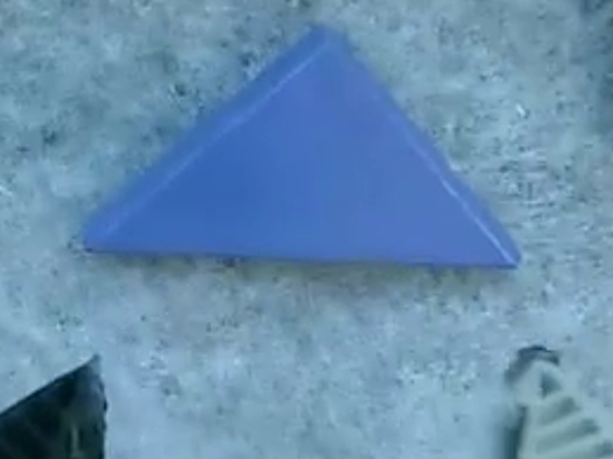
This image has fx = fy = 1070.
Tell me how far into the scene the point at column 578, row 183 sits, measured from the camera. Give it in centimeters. 16.4 centimeters
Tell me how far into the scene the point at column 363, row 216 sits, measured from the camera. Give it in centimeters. 15.5 centimeters
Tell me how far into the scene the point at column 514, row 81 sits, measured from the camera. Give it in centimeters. 15.7 centimeters
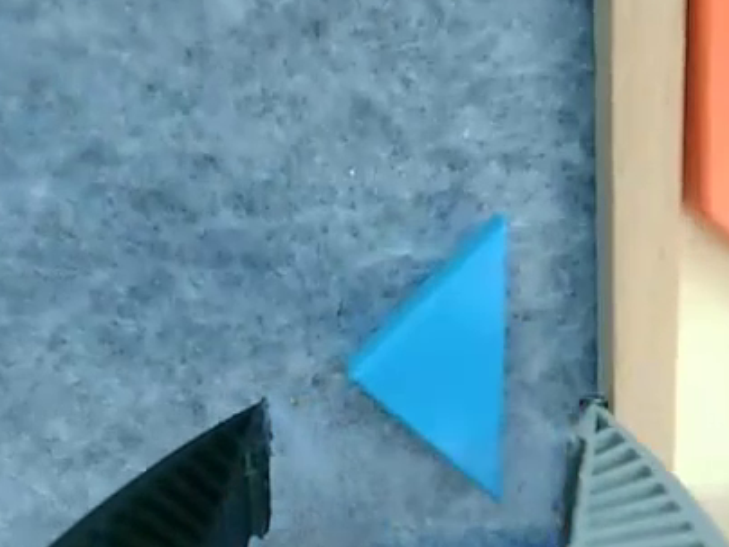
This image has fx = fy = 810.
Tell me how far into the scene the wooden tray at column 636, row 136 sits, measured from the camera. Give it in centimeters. 11.5 centimeters
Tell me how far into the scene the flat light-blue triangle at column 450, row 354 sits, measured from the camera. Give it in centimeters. 12.2 centimeters
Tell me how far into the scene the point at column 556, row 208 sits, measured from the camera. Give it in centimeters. 12.5 centimeters
